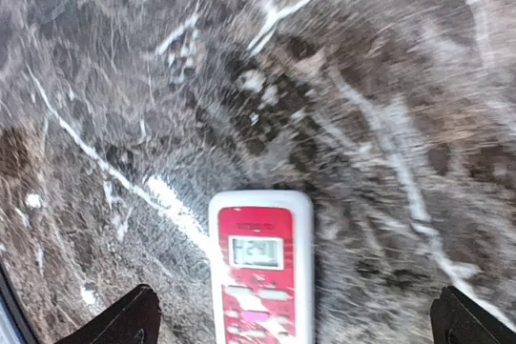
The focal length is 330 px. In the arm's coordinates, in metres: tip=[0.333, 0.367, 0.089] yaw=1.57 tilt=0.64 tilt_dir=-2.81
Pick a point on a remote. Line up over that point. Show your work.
Remote: at (261, 229)
Where the gripper would land: (331, 263)
Offset right in the image ≈ -0.032 m
Offset up in the image ≈ 0.020 m
Image right, in the arm's axes = (cos(yaw), sin(yaw)) = (cos(1.57), sin(1.57)) = (0.001, 1.000)
Image up, in the arm's axes = (-sin(yaw), cos(yaw)) = (-1.000, 0.001)
Move = offset right · image right + offset up · image up = -0.032 · (0.001, 1.000) + 0.020 · (-1.000, 0.001) = (-0.020, -0.032) m
New position = tip + move = (0.333, 0.367) + (-0.020, -0.032) = (0.313, 0.335) m
Length of the move = √((-0.020)² + (-0.032)²) = 0.038 m
Already lined up (within 0.02 m)? 0.038 ≥ 0.02, so no
